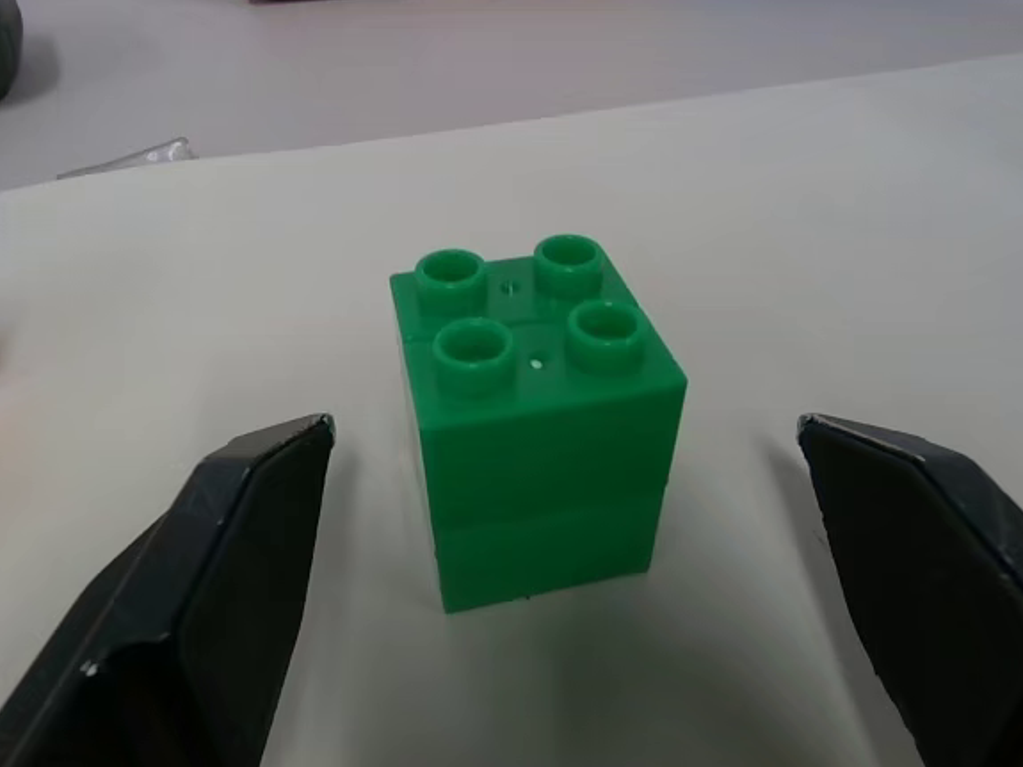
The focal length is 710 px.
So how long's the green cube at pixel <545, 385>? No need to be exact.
0.05 metres
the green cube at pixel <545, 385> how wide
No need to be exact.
0.03 metres
